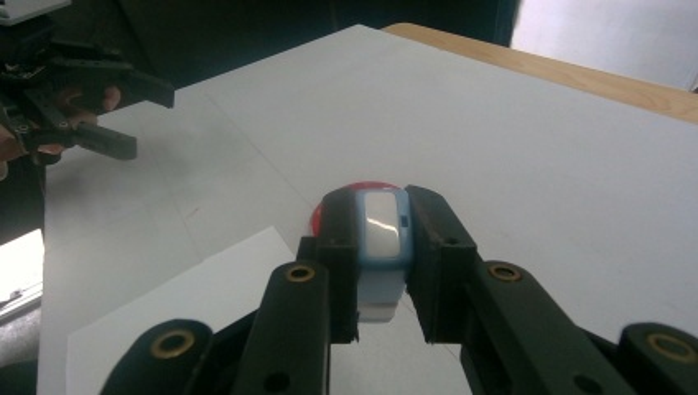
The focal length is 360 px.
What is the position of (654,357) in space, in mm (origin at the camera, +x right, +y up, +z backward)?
(45, -24, -53)

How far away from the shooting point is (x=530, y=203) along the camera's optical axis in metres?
0.260

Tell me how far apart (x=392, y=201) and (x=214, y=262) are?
8.01 inches

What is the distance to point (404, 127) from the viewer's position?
35.9 cm

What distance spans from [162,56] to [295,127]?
90.2 cm

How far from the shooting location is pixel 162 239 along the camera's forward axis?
285mm

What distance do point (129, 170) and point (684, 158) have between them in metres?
0.495

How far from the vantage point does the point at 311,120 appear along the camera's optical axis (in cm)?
39.3

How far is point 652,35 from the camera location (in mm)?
1279

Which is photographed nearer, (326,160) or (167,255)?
(167,255)

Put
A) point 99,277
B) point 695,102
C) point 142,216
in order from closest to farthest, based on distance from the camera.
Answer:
point 99,277, point 142,216, point 695,102

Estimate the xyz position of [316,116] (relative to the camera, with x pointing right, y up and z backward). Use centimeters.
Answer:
(-3.5, 9.0, -40.0)

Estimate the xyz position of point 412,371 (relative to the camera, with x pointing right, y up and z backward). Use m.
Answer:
(0.033, -0.091, -0.185)

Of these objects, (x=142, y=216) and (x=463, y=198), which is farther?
(x=142, y=216)

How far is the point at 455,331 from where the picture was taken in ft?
0.255

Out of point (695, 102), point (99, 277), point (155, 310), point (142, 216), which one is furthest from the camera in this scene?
point (695, 102)

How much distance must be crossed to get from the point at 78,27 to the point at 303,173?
3.343ft

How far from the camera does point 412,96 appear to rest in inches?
15.92

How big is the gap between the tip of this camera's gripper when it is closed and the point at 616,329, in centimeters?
16.4

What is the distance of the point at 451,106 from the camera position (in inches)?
14.84

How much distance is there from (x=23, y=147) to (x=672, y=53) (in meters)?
1.790

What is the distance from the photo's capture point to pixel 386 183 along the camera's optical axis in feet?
0.967

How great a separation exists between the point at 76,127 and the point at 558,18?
1.713 m

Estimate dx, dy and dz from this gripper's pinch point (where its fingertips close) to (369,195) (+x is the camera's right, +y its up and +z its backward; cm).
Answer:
(-0.3, 0.7, 1.7)

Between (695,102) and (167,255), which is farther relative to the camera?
(695,102)

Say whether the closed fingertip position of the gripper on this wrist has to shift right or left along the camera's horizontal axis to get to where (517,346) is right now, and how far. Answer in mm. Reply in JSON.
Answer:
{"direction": "right", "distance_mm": 16}

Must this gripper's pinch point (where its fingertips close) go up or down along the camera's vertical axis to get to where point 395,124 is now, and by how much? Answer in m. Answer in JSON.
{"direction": "up", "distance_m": 0.081}
